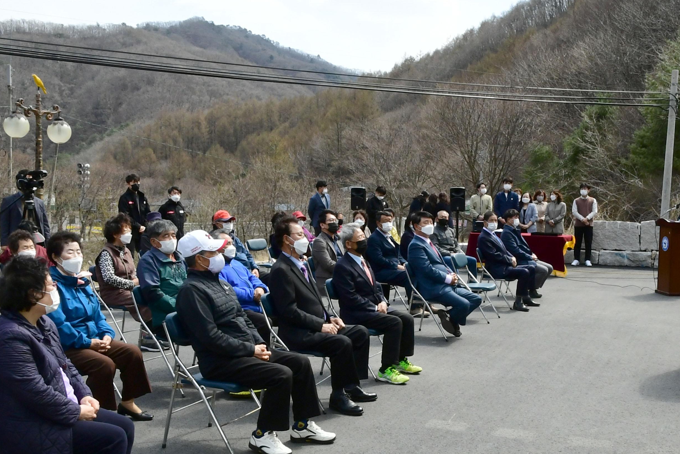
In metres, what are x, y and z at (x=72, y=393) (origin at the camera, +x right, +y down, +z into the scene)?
(-1.38, 0.86, 4.04)

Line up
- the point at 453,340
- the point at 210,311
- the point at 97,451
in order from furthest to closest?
the point at 453,340 → the point at 210,311 → the point at 97,451

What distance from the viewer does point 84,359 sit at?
563 centimetres

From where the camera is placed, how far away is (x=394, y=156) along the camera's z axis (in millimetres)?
44490

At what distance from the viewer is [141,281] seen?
22.8 feet

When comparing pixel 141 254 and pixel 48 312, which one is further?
pixel 141 254

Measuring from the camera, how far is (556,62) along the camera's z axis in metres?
48.8

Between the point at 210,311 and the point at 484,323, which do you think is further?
the point at 484,323

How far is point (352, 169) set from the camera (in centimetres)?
5217

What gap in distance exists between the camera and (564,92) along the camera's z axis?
4461 cm

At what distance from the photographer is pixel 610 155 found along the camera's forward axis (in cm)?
3274

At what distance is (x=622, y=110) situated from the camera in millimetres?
34304

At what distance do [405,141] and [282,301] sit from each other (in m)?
41.3

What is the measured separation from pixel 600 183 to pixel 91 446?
103ft

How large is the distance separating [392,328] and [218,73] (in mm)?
13995

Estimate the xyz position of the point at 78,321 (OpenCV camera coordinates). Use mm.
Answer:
(-1938, 708, 5829)

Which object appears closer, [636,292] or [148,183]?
[636,292]

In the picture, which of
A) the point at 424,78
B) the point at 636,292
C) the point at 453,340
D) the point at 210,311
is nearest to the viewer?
the point at 210,311

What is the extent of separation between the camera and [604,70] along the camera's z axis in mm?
43427

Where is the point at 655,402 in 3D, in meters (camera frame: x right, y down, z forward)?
(2.58, 1.44, 6.13)

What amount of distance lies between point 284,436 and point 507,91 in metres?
49.2

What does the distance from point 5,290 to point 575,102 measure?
2611 cm

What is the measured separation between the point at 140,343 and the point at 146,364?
71 cm
